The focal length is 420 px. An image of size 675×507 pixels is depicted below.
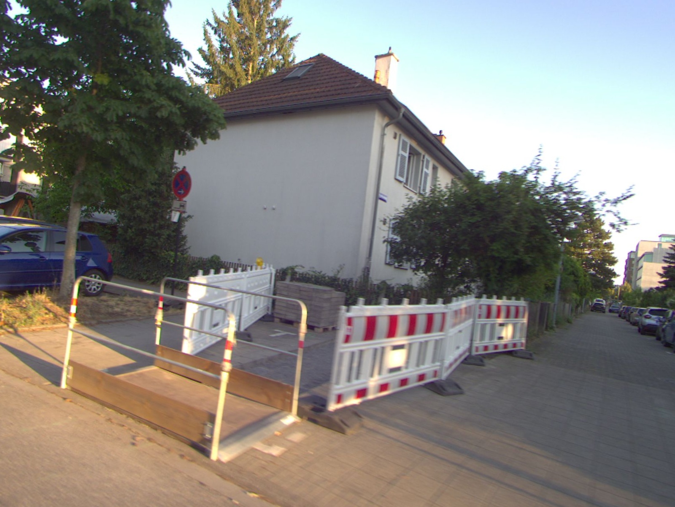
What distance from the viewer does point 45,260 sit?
854cm

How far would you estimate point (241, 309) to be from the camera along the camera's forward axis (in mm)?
7026

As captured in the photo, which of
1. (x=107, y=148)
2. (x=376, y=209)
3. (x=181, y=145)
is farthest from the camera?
(x=376, y=209)

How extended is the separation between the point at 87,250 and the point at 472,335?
28.4 feet

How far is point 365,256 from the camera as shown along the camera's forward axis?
39.1ft

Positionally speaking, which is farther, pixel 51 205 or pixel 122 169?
pixel 51 205

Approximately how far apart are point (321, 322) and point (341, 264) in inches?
149

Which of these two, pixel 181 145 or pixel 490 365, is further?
pixel 181 145

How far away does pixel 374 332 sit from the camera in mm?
4252

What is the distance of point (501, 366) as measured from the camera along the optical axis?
291 inches

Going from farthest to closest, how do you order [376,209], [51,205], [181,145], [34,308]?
[51,205] → [376,209] → [181,145] → [34,308]

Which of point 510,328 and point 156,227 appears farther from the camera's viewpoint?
point 156,227

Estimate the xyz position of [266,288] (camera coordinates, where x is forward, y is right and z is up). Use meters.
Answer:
(8.93, -1.52, -0.73)

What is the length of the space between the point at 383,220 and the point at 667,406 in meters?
8.03

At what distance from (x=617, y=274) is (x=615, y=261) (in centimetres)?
178

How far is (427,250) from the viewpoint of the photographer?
884 cm

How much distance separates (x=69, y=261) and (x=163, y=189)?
6553 mm

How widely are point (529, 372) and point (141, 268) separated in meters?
11.8

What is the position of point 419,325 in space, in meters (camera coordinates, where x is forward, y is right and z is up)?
(4.92, 0.98, -0.82)

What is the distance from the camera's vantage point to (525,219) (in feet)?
25.5

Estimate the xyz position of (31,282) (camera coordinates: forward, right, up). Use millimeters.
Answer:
(8301, -6179, -564)

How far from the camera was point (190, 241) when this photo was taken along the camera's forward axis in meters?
15.5

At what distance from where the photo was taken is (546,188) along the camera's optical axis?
8754 mm
